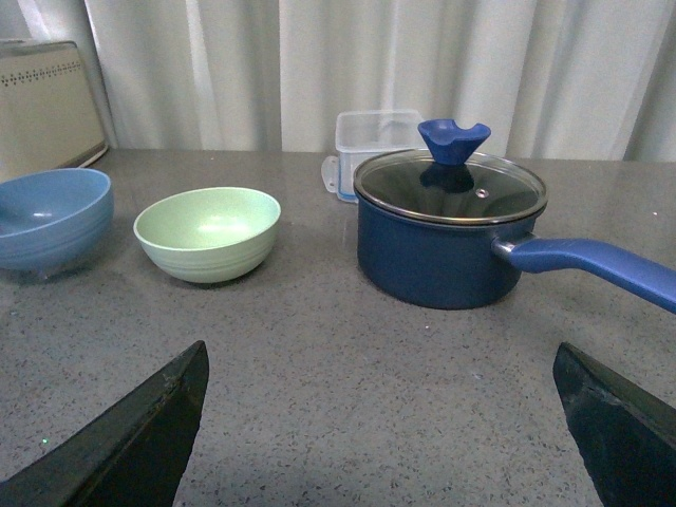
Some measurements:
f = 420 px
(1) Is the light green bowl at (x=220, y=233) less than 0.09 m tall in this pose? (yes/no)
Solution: Yes.
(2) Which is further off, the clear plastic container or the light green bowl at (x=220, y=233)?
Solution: The clear plastic container.
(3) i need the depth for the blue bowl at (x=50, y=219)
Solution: 0.441 m.
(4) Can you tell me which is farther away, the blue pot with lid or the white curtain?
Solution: The white curtain.
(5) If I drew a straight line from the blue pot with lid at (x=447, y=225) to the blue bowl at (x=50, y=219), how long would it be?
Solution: 0.407 m.
